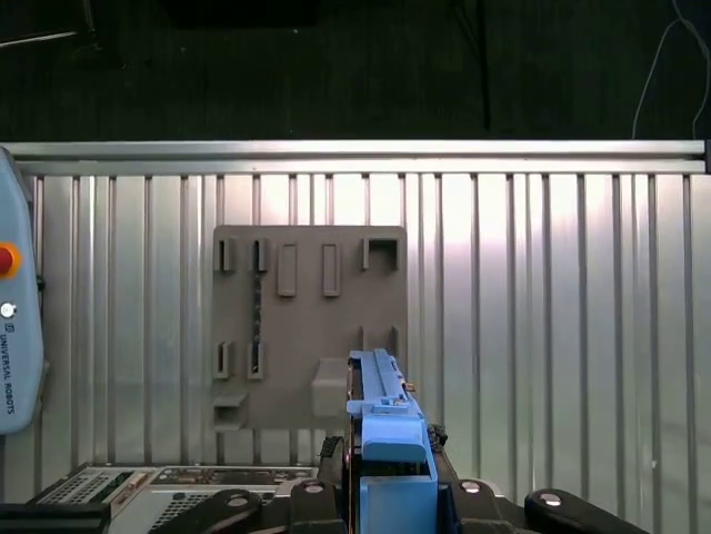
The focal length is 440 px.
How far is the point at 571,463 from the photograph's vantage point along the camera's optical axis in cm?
47.5

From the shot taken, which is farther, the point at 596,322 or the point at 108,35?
the point at 108,35

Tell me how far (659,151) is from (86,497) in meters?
0.678

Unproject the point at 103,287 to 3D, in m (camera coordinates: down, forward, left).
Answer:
(0.017, 0.475, 0.274)

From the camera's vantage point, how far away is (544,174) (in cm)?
48.4

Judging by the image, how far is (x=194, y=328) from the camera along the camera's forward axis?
1.559ft

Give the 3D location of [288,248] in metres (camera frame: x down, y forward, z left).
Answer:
(-0.024, 0.461, 0.071)

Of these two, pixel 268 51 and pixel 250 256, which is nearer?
pixel 250 256

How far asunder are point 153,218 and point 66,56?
1.211 metres

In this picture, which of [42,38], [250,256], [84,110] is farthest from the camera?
[84,110]

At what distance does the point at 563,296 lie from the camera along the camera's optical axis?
0.478 meters

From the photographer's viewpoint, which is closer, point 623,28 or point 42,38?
point 42,38

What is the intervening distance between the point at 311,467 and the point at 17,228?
1.268 ft

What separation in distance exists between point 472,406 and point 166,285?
0.358m

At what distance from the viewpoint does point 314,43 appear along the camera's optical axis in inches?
51.49

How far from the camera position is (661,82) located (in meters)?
1.317

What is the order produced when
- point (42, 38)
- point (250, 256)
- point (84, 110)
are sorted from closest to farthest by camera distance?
point (250, 256), point (42, 38), point (84, 110)

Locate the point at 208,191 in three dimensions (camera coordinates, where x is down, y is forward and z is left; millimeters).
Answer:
(-87, 478, 161)

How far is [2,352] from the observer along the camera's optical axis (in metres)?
0.434

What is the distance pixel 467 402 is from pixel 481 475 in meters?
0.081

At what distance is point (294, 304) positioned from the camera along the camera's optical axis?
465 millimetres

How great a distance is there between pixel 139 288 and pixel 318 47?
1.088m

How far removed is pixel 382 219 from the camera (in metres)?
0.479
